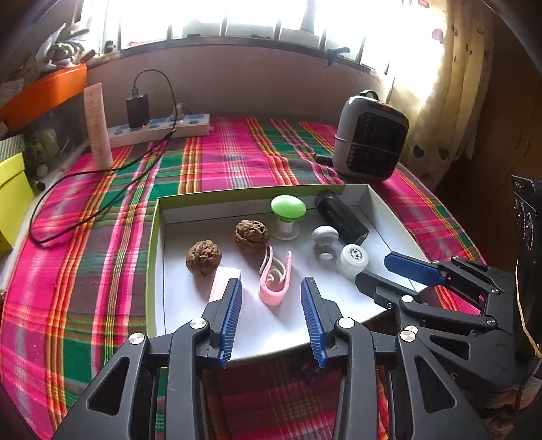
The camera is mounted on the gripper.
[request] So is the surface at (282,345) further from the camera than 20 centimeters, would you say? Return a boolean.
[reply] False
[request] Range to the surface at (257,69)? Round it. Answer in a sentence.
[reply] The surface at (257,69) sits about 42 centimeters away.
[request] From where this photo was taken, how far away is the surface at (166,107)? Round it. Answer in a sentence.
[reply] That's 41 centimeters.
[request] the surface at (421,133) further than 29 centimeters from cam
Return a boolean.
[reply] True
[request] Okay, the surface at (126,247) versus the surface at (230,333): which one's closer to the camera? Answer in a sentence.
[reply] It looks like the surface at (230,333) is nearer.
[request] What's the depth to the surface at (341,117)? Round it. Tell me briefly.
[reply] Depth: 26 centimeters.
[request] Give me the direct distance from the surface at (282,345) to the surface at (166,107). Round it. Answer in a sentence.
[reply] They're about 56 centimeters apart.
[request] How far is the surface at (230,333) located from the surface at (126,247)? Round it. Tell me briefly.
[reply] Estimated: 15 centimeters.
